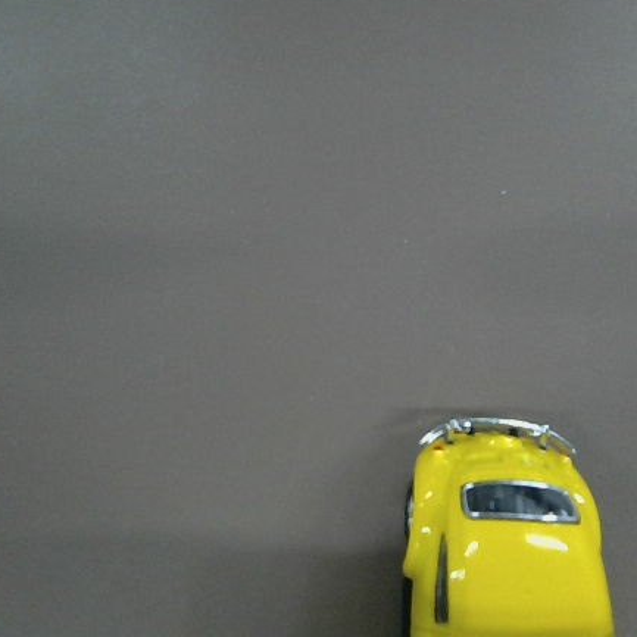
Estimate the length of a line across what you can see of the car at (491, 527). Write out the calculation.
True size ≈ 4.5 cm
Endpoints: (405, 527), (599, 527)
Apparent size = 599 - 405 = 194 px
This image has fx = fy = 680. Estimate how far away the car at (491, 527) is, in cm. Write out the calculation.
Distance from the camera = focal length * true size / apparent size = 680 * 4.5 / 194 = 15.8 cm
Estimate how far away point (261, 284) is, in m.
0.211
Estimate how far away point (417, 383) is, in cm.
19.9
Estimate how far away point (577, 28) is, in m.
0.261
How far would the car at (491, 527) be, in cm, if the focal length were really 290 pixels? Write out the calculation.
Distance from the camera = focal length * true size / apparent size = 290 * 4.5 / 194 = 6.7 cm
